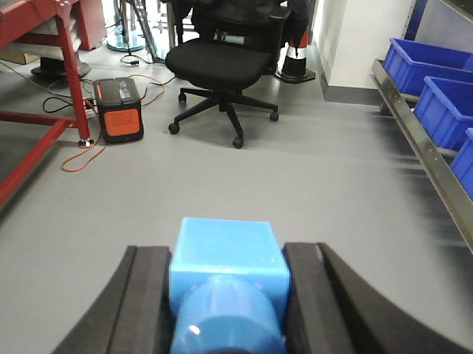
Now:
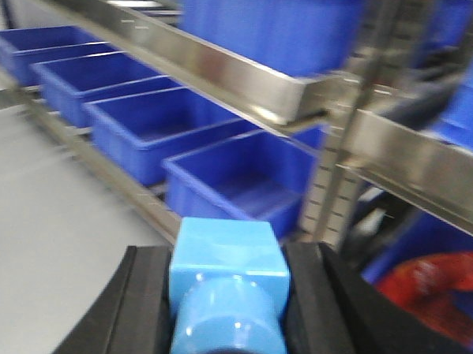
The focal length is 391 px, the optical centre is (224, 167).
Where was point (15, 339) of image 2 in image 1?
[79, 275]
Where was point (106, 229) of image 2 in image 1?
[154, 193]
